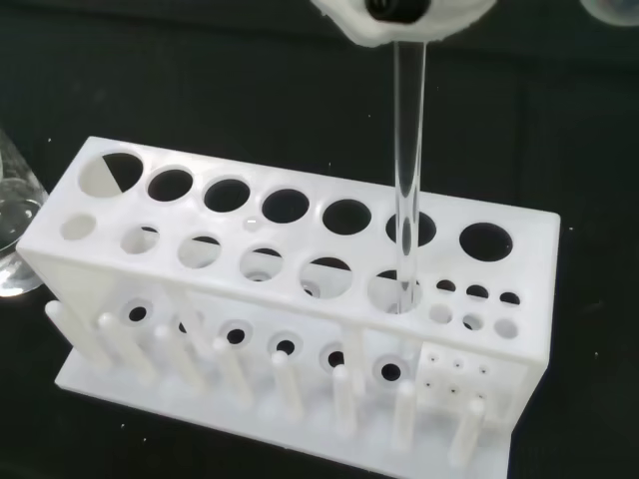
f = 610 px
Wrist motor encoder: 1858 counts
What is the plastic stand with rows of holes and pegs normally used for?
Holding and drying test tubes
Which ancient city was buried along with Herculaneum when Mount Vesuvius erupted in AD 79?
Pompeii
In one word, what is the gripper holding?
Rod
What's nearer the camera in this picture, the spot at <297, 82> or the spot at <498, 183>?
It's the spot at <498, 183>.
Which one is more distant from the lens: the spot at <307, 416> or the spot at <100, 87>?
The spot at <100, 87> is further.
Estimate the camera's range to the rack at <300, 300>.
The depth is 9.5 in.
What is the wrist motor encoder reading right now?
The wrist motor encoder reads 1858 counts.
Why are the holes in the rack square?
They aren't square; the holes in the rack are round.
